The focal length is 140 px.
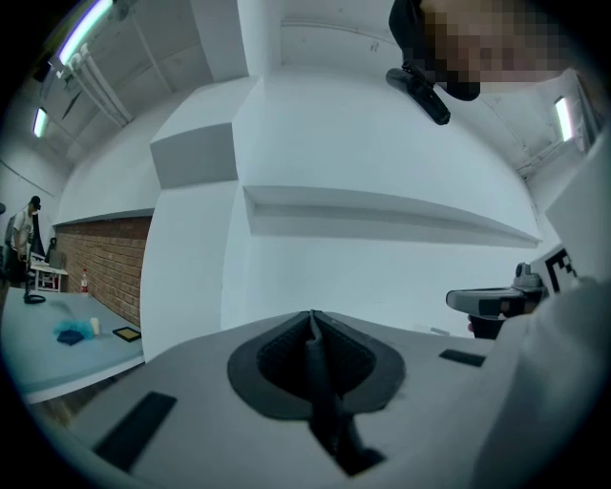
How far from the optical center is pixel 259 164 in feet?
1.69

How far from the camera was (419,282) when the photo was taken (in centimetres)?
58.7

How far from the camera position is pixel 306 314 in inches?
3.87

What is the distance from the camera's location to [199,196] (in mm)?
450

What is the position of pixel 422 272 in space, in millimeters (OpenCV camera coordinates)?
(578, 147, 598)

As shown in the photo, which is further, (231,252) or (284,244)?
(284,244)

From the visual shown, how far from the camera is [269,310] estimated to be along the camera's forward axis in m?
0.55

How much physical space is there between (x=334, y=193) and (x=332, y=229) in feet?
0.55

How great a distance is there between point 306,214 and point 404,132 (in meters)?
0.75

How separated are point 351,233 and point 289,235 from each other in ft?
0.91

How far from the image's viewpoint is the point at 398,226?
0.64m

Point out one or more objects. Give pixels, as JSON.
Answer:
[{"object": "red brick wall", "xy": [105, 257]}]

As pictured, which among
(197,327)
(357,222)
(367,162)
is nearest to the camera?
(197,327)

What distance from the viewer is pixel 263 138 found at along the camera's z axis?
0.55 metres

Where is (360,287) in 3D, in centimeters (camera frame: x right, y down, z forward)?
(23.0, 19.2, 58.0)

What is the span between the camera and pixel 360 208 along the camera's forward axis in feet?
2.10

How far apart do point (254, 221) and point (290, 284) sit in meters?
0.33

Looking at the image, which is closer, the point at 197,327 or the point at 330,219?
the point at 197,327
